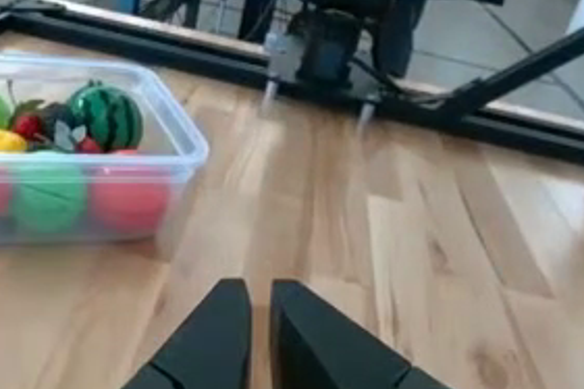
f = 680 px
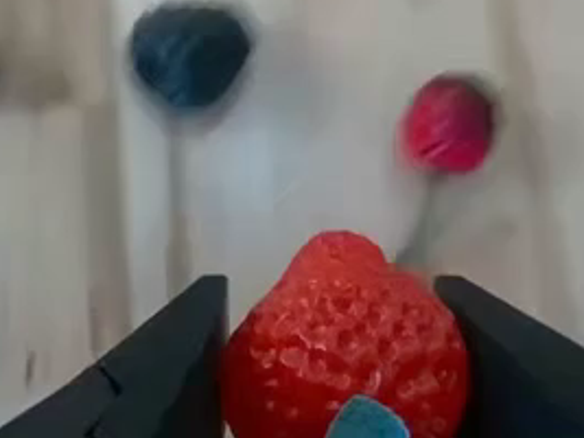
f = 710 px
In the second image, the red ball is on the right.
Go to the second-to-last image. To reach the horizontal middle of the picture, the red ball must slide right.
